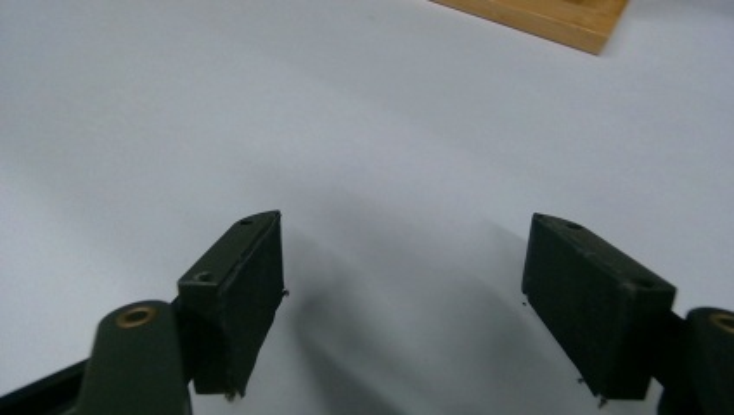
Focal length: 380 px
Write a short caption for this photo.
Open gripper above a pale surface
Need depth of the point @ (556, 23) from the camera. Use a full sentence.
Relative to the camera, the point @ (556, 23) sits at a depth of 17.6 centimeters.
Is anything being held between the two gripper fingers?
No, nothing is held.
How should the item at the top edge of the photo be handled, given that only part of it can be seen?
Move the camera to see the whole item before trying to grip it.
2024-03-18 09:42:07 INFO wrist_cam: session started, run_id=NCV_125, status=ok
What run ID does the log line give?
The run ID is NCV_125.
